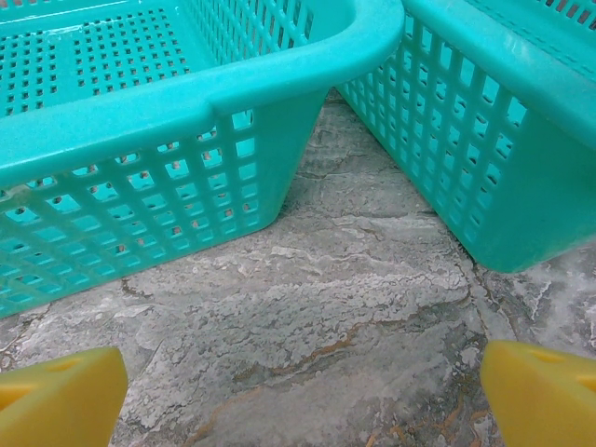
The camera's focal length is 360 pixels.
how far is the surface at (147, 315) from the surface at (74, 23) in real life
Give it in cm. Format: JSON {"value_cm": 28.6}
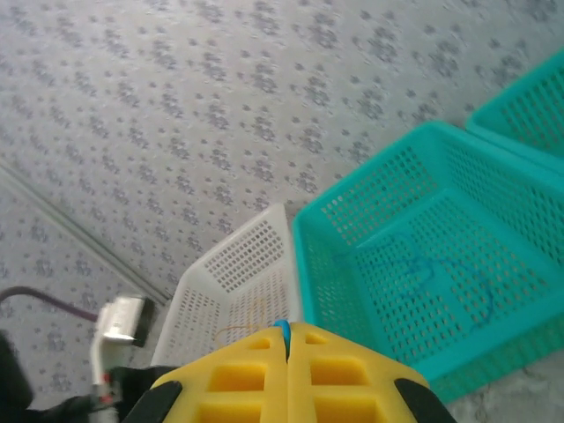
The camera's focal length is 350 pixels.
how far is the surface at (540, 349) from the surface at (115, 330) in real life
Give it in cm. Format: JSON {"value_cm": 34.4}
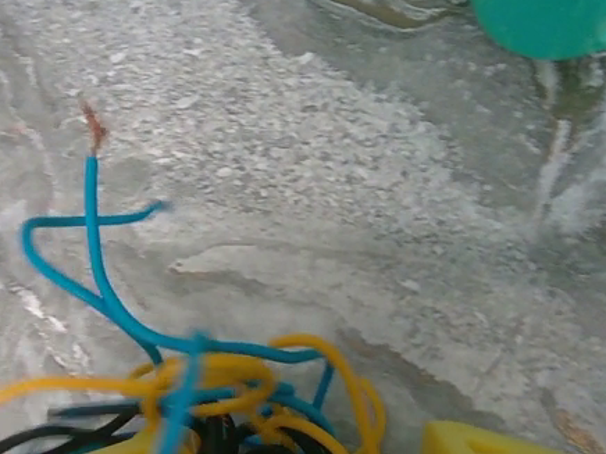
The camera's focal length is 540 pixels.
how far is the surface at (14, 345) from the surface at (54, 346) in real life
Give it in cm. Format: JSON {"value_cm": 1.0}
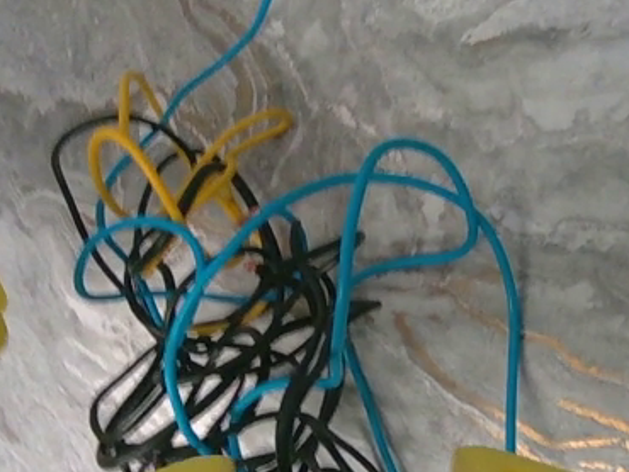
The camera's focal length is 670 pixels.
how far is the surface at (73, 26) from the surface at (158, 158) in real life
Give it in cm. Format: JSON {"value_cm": 7.5}
